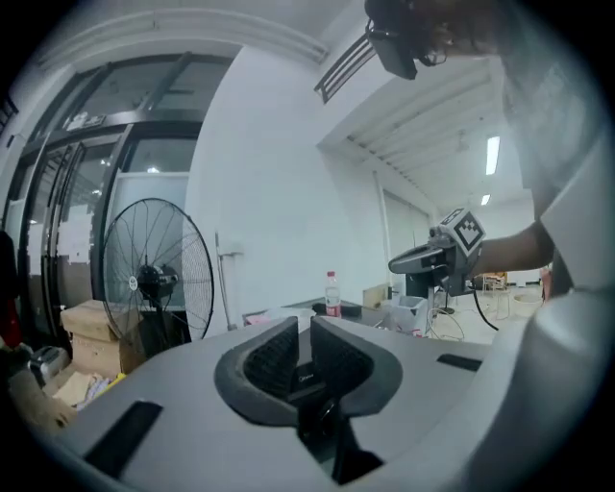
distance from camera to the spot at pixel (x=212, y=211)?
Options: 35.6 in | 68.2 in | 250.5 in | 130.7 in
35.6 in
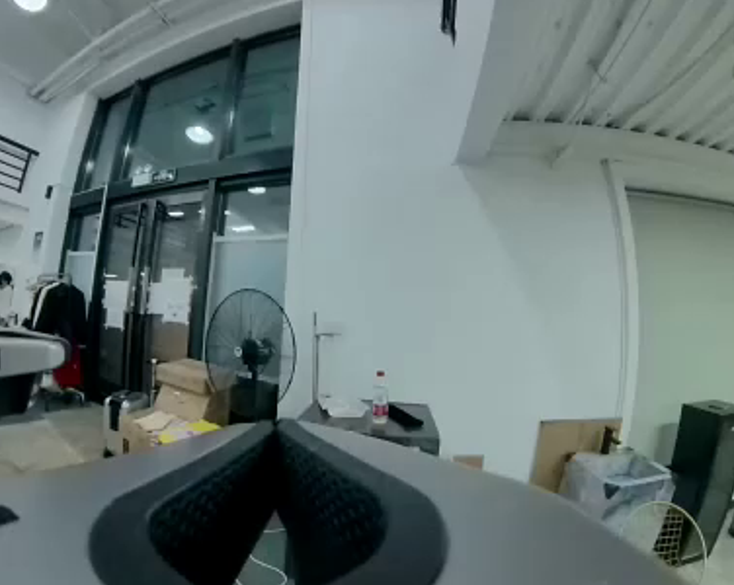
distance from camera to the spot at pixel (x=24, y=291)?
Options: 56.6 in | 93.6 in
93.6 in
